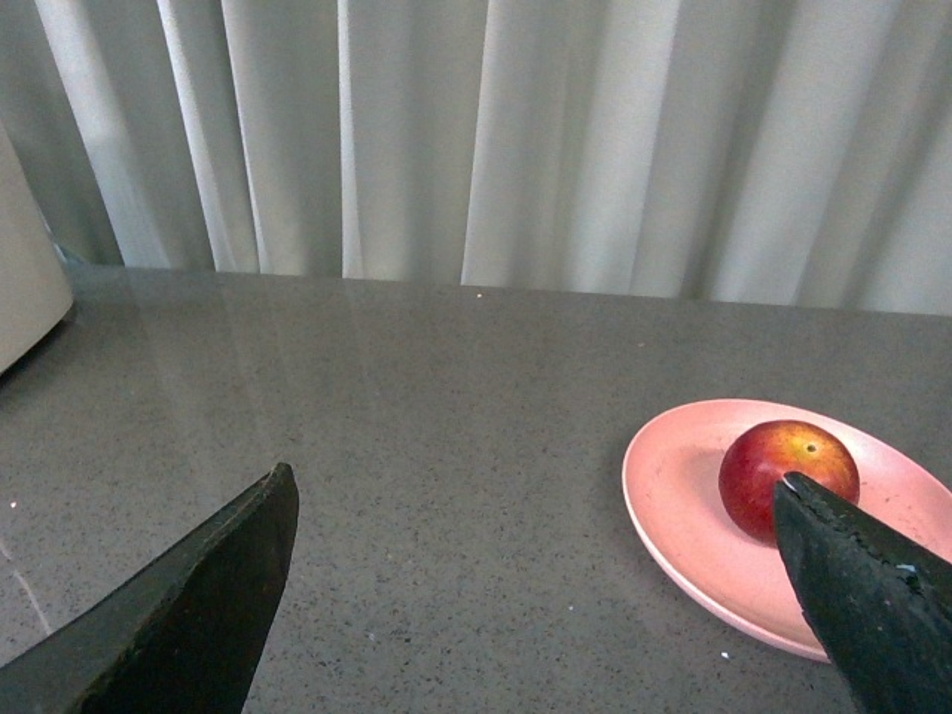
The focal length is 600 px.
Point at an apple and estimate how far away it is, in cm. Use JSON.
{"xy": [771, 449], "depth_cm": 36.6}
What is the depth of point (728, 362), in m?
0.59
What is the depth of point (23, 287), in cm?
56.7
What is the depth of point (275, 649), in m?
0.33
